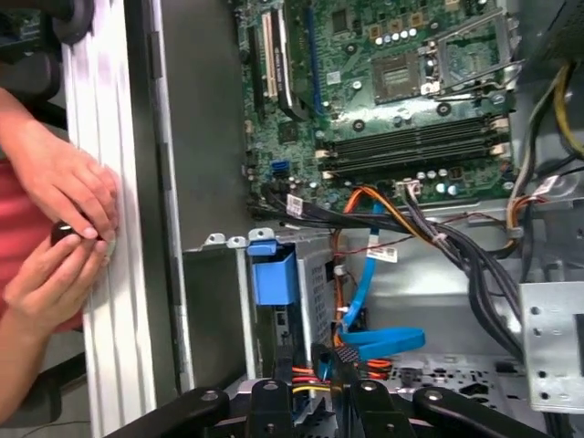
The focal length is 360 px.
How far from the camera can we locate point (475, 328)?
326mm

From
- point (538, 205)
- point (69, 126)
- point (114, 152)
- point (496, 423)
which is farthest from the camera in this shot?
point (69, 126)

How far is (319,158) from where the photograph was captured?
0.347m

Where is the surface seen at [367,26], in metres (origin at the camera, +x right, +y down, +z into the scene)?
(0.074, -0.188, 0.342)

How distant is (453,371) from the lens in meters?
0.318

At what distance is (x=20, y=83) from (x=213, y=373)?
2.224 feet

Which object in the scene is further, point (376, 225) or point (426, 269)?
point (426, 269)

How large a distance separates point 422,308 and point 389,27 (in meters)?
0.266

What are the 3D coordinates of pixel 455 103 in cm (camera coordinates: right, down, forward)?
(14.5, -10.5, 31.5)

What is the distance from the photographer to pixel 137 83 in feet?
0.796

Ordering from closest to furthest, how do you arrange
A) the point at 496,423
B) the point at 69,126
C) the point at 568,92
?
1. the point at 496,423
2. the point at 568,92
3. the point at 69,126

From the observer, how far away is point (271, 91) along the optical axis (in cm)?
36.4

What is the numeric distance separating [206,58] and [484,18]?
0.237 metres

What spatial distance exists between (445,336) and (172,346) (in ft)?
0.806

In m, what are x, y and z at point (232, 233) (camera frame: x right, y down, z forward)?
(-0.053, 0.009, 0.335)

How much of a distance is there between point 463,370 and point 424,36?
0.986 ft

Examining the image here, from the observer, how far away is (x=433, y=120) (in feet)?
1.055

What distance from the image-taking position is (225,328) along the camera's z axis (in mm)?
318

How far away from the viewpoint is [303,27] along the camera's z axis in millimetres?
333

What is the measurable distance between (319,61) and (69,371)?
0.808 m

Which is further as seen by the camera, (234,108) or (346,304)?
(234,108)

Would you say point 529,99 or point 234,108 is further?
point 234,108

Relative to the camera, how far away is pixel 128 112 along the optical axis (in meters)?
0.480
